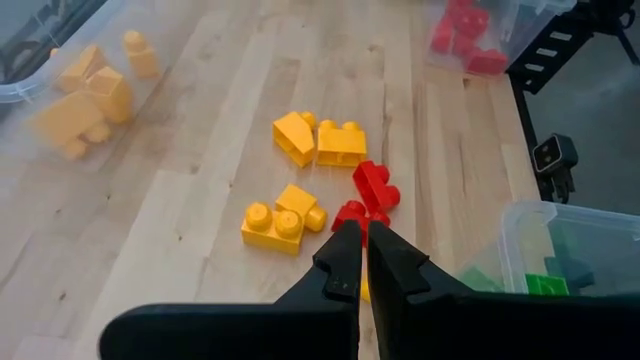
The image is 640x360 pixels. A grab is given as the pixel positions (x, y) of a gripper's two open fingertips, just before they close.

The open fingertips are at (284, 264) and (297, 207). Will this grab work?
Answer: Yes

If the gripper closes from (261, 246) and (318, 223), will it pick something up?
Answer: No

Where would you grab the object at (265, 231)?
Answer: [[232, 224], [312, 237]]

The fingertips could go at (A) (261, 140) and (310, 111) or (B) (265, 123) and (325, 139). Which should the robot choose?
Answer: A

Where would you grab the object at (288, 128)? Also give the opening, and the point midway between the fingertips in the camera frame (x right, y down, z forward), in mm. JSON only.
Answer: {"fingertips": [[272, 144], [319, 121]], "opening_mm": 78, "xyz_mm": [-36, -70, 449]}

